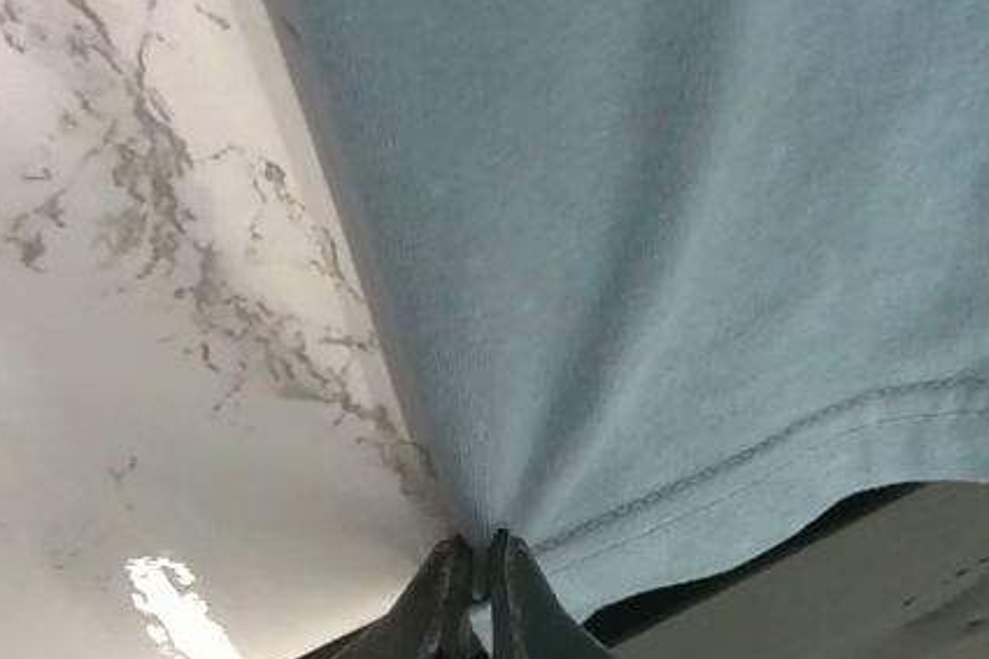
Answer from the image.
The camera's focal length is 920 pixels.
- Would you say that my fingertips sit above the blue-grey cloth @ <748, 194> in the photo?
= no
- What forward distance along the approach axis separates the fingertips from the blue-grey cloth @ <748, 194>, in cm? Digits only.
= 3.5
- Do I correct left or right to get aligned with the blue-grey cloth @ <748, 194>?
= right
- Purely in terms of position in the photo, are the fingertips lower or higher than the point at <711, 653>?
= higher
